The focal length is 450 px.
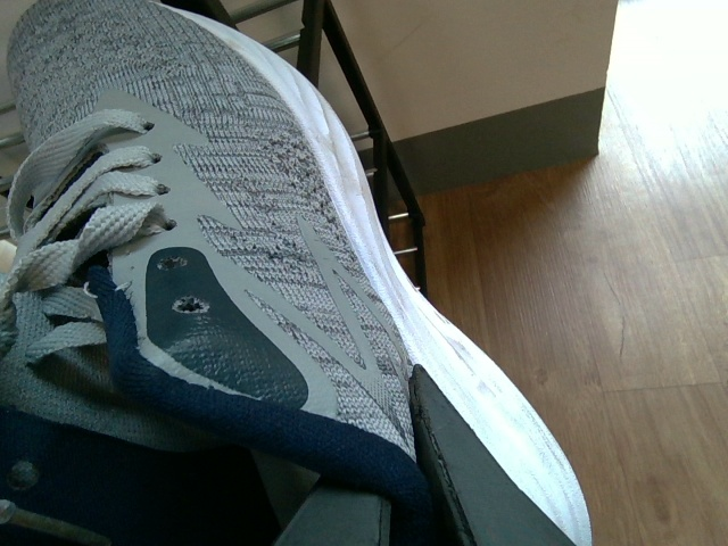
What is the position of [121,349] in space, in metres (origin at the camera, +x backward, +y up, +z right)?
(-0.064, -0.010, -0.035)

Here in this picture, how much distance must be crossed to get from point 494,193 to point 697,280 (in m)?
0.276

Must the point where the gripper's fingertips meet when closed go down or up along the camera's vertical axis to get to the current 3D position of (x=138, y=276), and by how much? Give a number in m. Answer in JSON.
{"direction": "up", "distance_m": 0.023}

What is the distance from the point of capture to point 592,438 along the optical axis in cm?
49.5

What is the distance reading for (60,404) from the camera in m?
0.104

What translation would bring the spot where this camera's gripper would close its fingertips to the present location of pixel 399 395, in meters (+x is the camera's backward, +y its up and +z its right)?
(0.020, 0.002, -0.002)

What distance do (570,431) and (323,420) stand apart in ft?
1.734

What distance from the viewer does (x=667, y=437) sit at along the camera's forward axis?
1.556 ft

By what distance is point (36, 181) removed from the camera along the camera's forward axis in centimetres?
12.0

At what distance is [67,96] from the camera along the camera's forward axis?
135 millimetres

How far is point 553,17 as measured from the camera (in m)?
0.453

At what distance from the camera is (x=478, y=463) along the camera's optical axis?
0.069 m

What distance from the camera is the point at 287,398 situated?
0.064 meters

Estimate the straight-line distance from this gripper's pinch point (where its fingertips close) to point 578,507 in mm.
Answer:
60

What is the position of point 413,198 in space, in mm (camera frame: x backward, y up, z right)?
(-622, 110, 67)

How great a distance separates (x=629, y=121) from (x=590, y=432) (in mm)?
442

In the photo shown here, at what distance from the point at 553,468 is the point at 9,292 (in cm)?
13.3

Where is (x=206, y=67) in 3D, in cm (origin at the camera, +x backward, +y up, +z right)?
(-13.0, 6.1, -4.6)

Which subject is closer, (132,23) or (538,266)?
(132,23)

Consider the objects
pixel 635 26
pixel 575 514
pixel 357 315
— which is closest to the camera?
pixel 357 315

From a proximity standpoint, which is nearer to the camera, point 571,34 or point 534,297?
point 571,34

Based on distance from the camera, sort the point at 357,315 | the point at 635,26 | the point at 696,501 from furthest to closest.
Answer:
the point at 635,26 → the point at 696,501 → the point at 357,315

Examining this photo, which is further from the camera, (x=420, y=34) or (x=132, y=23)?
(x=420, y=34)

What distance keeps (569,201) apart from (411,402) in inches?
24.41

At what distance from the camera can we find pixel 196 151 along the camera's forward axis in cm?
10.7

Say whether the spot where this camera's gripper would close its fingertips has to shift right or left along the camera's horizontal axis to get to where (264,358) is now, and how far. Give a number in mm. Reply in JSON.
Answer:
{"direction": "left", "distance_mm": 23}

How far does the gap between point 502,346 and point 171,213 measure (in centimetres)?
53.4
